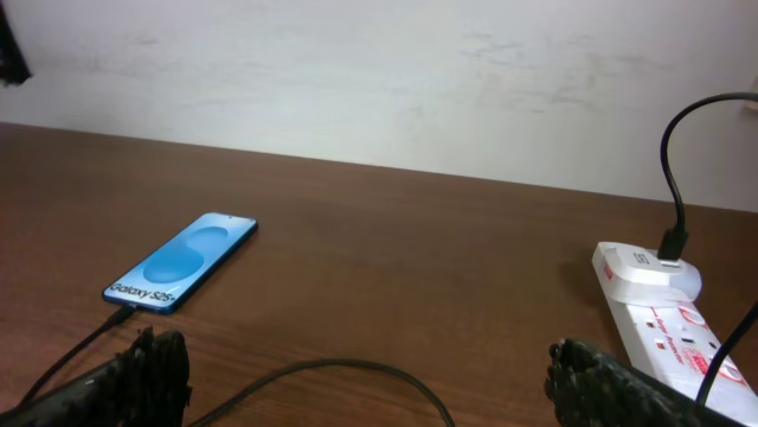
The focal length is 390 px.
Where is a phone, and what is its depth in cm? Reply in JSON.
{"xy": [159, 284], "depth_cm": 35.5}
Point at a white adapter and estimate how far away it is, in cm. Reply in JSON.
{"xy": [651, 286], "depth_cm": 31.4}
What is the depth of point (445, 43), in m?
0.53
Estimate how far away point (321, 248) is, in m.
0.43
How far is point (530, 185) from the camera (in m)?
0.60
